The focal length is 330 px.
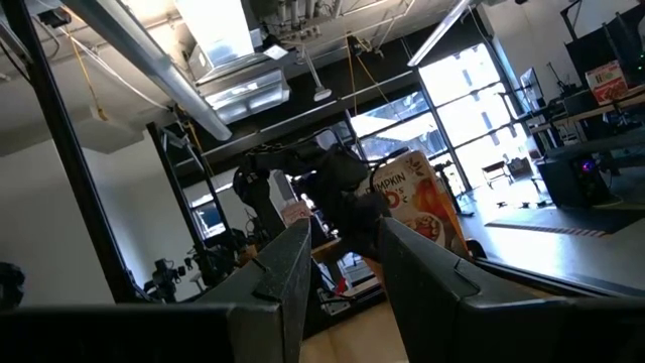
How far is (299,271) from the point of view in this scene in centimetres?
7.6

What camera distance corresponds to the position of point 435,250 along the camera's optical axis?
0.081 m

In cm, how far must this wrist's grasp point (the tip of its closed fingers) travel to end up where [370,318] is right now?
68.0

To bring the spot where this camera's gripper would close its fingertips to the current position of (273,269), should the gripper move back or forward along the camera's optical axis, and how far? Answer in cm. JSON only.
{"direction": "back", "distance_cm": 3.9}

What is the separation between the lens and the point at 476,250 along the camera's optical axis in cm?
80.6

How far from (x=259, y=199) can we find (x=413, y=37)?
193.31 inches

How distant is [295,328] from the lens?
75 mm

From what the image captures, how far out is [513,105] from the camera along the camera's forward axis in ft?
14.903

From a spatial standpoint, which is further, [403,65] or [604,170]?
[403,65]

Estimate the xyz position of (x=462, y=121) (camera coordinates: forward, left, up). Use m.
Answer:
(4.827, -2.043, 0.887)

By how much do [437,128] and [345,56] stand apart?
1.728m

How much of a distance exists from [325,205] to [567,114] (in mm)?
3845

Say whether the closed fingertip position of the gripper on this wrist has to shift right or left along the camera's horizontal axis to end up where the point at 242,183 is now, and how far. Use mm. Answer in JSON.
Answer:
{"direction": "left", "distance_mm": 200}

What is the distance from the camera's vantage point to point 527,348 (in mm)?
44

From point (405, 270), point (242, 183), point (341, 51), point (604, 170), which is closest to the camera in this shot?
point (405, 270)

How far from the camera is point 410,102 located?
4.911m

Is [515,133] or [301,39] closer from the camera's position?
[301,39]

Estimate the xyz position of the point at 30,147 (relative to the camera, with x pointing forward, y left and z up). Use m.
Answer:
(2.916, 2.628, 0.305)

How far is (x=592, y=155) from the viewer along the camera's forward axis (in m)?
3.269

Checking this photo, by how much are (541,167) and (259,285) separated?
4324 millimetres

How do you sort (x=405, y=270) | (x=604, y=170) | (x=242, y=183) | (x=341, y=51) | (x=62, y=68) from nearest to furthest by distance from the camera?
(x=405, y=270) < (x=242, y=183) < (x=62, y=68) < (x=604, y=170) < (x=341, y=51)

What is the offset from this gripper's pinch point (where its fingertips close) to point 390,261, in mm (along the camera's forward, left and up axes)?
(-14, -9, -5)

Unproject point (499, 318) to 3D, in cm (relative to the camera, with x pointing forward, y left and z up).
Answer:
(5.0, -2.7, -2.1)

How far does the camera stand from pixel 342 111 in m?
4.829

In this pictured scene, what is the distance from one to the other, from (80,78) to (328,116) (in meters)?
2.966

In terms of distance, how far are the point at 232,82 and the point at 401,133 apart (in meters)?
2.564

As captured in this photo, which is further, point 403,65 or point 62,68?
point 403,65
